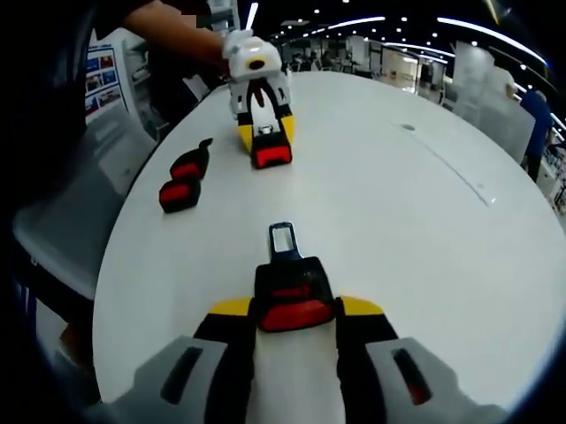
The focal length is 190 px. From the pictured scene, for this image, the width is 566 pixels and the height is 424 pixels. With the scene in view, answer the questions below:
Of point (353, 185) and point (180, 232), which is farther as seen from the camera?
point (353, 185)

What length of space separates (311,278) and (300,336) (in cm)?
4.3

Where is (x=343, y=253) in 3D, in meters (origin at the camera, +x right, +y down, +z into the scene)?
(0.045, 0.031, 0.151)

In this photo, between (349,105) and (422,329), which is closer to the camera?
(422,329)

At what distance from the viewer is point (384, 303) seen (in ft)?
0.387

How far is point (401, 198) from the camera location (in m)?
0.188

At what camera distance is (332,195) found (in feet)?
0.651

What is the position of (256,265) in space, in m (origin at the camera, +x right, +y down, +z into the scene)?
(-0.029, 0.040, 0.152)

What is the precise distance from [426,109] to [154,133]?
2.325m

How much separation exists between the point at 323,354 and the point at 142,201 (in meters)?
0.316

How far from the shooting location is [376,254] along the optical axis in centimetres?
14.7

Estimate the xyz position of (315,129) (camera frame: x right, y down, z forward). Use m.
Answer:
(0.047, -0.166, 0.323)

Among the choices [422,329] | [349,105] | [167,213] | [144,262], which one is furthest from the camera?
[349,105]

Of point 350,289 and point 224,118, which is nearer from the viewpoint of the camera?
point 350,289

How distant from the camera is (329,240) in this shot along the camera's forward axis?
161 mm

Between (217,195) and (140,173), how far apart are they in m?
0.275

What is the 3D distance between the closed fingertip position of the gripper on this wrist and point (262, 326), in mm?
33

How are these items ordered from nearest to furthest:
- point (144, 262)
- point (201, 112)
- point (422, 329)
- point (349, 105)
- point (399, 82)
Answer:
point (422, 329)
point (144, 262)
point (349, 105)
point (201, 112)
point (399, 82)

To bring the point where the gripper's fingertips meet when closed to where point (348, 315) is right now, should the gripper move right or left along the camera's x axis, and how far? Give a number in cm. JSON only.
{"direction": "right", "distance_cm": 2.6}

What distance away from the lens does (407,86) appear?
3.720m

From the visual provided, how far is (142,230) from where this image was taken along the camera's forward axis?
192 mm

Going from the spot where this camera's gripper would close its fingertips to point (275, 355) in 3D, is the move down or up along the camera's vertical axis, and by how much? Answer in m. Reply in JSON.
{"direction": "down", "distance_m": 0.033}

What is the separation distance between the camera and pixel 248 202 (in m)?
0.203

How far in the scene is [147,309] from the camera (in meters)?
0.122

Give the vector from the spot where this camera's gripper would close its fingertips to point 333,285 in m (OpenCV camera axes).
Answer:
(0.029, -0.009, 0.008)

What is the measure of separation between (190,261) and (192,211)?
0.232 feet

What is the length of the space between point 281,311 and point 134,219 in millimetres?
256
